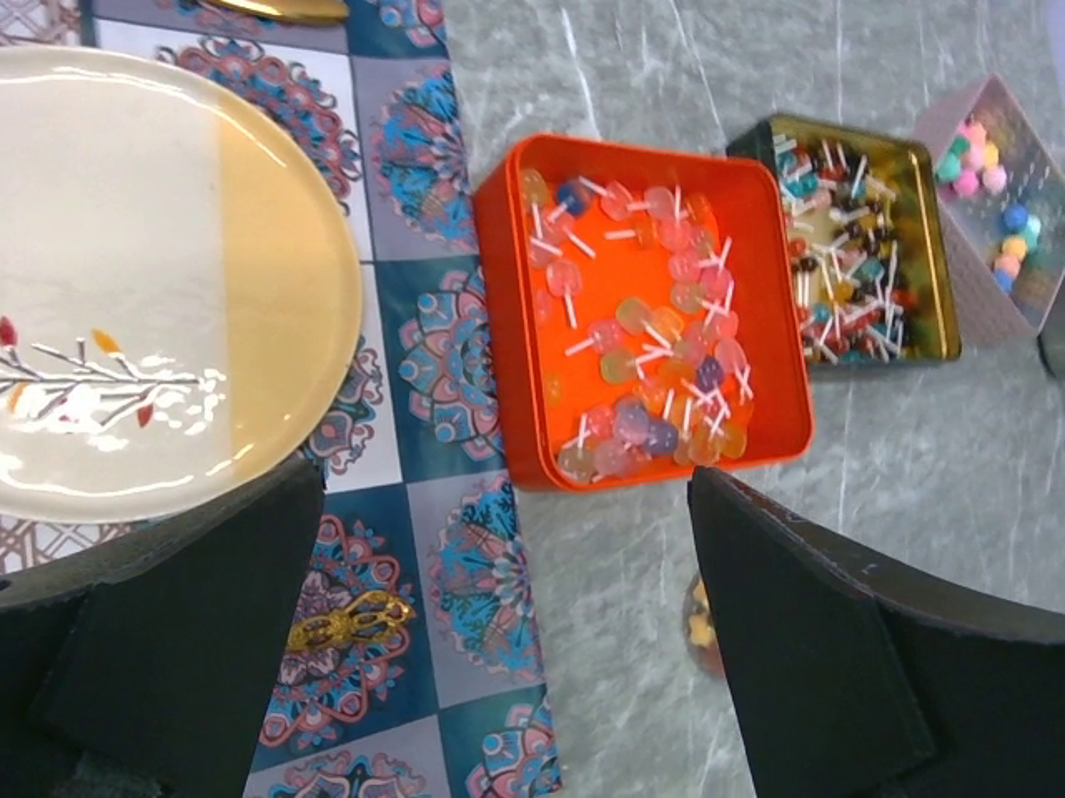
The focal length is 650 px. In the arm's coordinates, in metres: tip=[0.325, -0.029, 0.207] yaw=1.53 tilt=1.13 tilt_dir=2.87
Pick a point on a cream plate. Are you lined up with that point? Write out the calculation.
Cream plate: pixel (152, 283)
Going straight down, the gripper lands at: (348, 504)
Offset right in the image ≈ -0.095 m
Offset up in the image ≈ 0.094 m
Image right, in the arm's axes = (cos(yaw), sin(yaw)) = (cos(1.53), sin(1.53)) = (0.041, 0.999)
Image up, in the arm's axes = (-sin(yaw), cos(yaw)) = (-0.999, 0.041)
Move = offset right · image right + offset up · image up = -0.095 · (0.041, 0.999) + 0.094 · (-0.999, 0.041) = (-0.098, -0.091) m
Target = tip + move = (0.325, -0.029) + (-0.098, -0.091) = (0.227, -0.120) m
Distance to move = √((-0.098)² + (-0.091)²) = 0.134 m
Lined up (within 0.02 m)? 0.134 ≥ 0.02, so no
